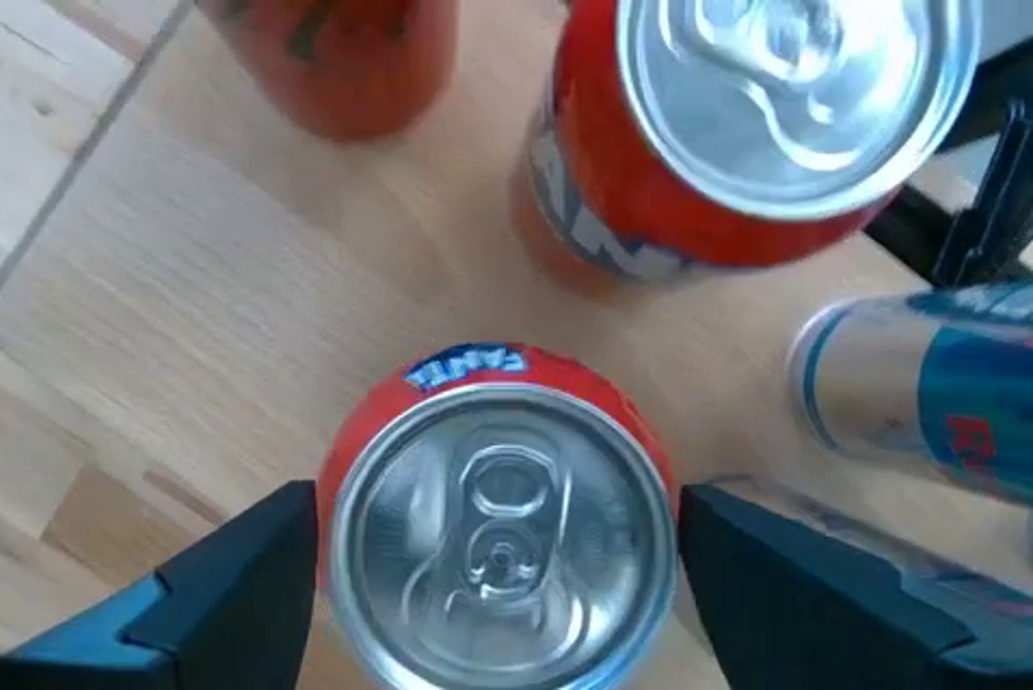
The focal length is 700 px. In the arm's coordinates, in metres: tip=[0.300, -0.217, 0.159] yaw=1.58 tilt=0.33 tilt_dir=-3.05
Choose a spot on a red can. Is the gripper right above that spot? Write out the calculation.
Red can: pixel (346, 57)
Where the gripper would land: (517, 510)
Gap right in the image ≈ -0.035 m
Gap up in the image ≈ 0.091 m
Image right, in the arm's axes = (cos(yaw), sin(yaw)) = (cos(1.58), sin(1.58)) = (-0.009, 1.000)
Image up, in the arm's axes = (-sin(yaw), cos(yaw)) = (-1.000, -0.009)
Move = gap right × image right + gap up × image up = -0.035 × (-0.009, 1.000) + 0.091 × (-1.000, -0.009) = (-0.091, -0.036) m
Target = tip + move = (0.300, -0.217) + (-0.091, -0.036) = (0.209, -0.253) m
Distance to move = √((-0.091)² + (-0.036)²) = 0.098 m
Lined up (within 0.02 m)? 0.098 ≥ 0.02, so no
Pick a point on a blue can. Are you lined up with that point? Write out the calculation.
Blue can: pixel (962, 386)
Where the gripper would land: (517, 510)
Gap right in the image ≈ 0.100 m
Gap up in the image ≈ 0.019 m
Image right, in the arm's axes = (cos(yaw), sin(yaw)) = (cos(1.58), sin(1.58)) = (-0.009, 1.000)
Image up, in the arm's axes = (-sin(yaw), cos(yaw)) = (-1.000, -0.009)
Move = gap right × image right + gap up × image up = 0.100 × (-0.009, 1.000) + 0.019 × (-1.000, -0.009) = (-0.020, 0.100) m
Target = tip + move = (0.300, -0.217) + (-0.020, 0.100) = (0.280, -0.117) m
Distance to move = √((-0.020)² + 0.100²) = 0.102 m
Lined up (within 0.02 m)? 0.102 ≥ 0.02, so no
